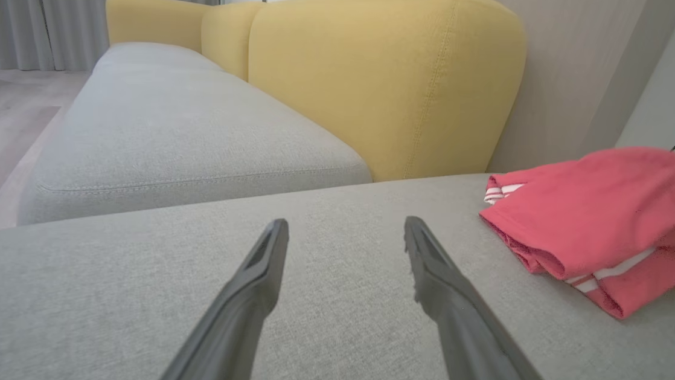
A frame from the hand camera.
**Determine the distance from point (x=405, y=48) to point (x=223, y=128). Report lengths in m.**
Approximately 0.384 m.

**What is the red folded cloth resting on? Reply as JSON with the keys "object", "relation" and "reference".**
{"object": "red folded cloth", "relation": "on", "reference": "grey fabric seat"}

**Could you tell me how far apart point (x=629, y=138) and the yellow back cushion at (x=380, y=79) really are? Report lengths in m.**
Approximately 0.581 m.

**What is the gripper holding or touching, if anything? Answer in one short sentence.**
The gripper isn't holding anything.

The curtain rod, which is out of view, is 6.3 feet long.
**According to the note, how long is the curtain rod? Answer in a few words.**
6.3 feet

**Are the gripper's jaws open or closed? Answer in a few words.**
They are open.

